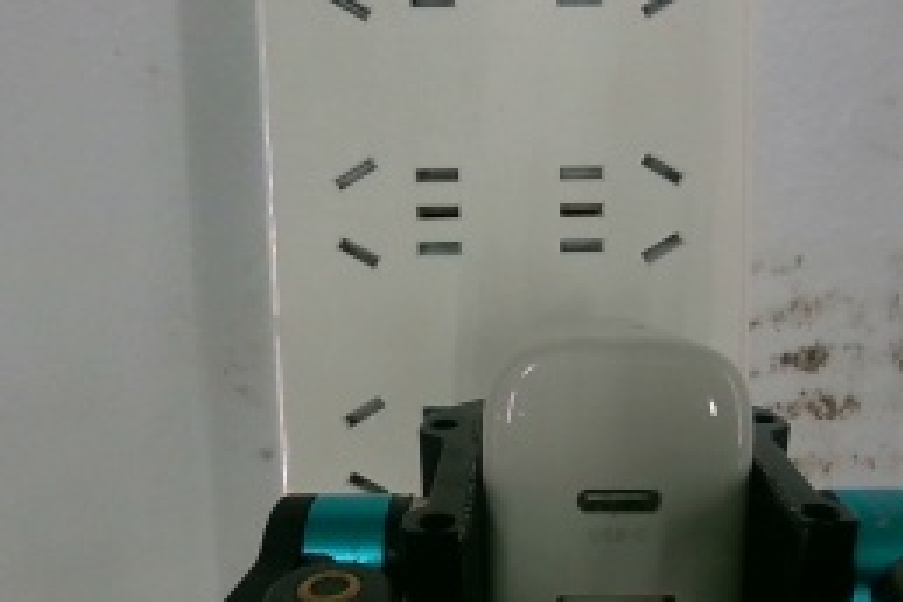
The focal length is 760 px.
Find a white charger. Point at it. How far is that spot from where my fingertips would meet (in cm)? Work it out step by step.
Where the fingertips would meet: at (577, 463), depth ≈ 11.2 cm
White charger: at (617, 554), depth ≈ 8.7 cm
Ahead = object depth - fingertip depth = 8.7 - 11.2 = -2.5 cm
Right of the fingertips ≈ 0.3 cm
Down from the fingertips ≈ 0.9 cm
Total distance = √(ahead² + right² + down²) = √((-2.5)² + 0.3² + 0.9²) = 2.7 cm
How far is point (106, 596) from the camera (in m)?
0.170
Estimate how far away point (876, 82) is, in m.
0.161
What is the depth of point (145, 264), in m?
0.162
